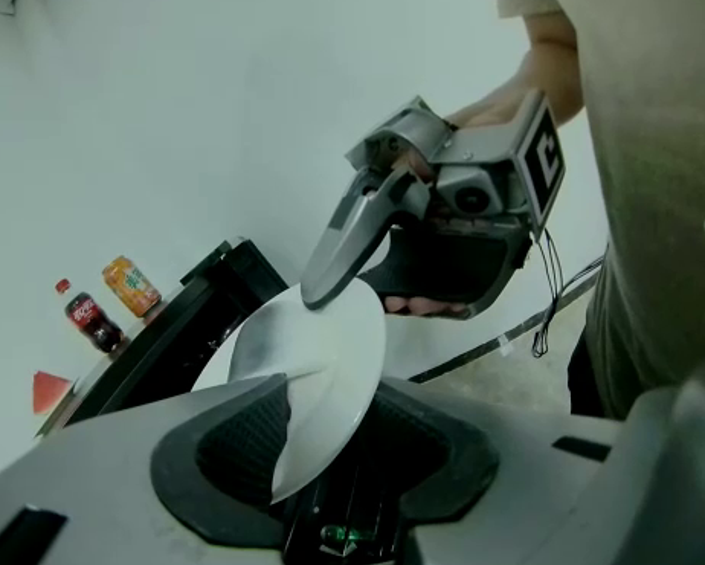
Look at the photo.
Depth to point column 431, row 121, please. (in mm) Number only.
121
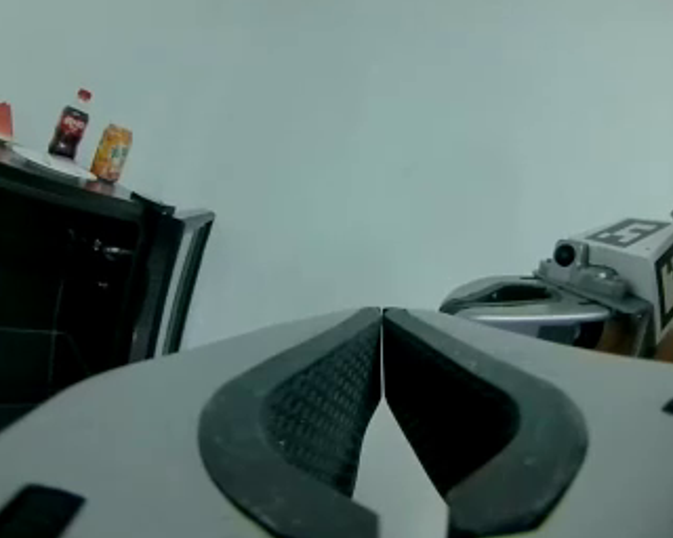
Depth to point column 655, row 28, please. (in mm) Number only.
537
